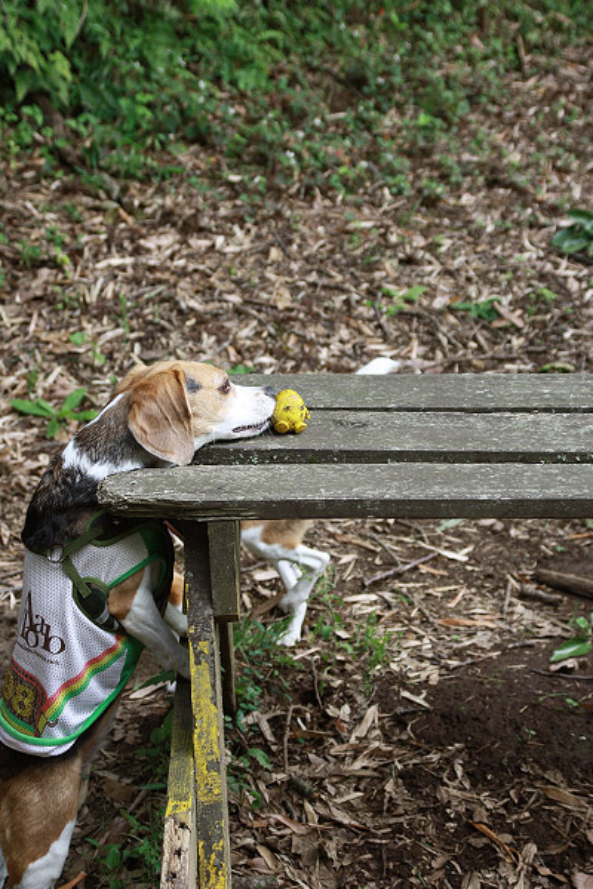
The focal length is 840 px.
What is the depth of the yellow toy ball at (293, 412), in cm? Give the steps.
Endpoints: (290, 389), (290, 434)
Real span ≈ 16.3 cm
Span in pixels = 434 - 389 = 45 px
Depth = focal length * real span / span in pixels = 840 * 16.3 / 45 = 304.3 cm
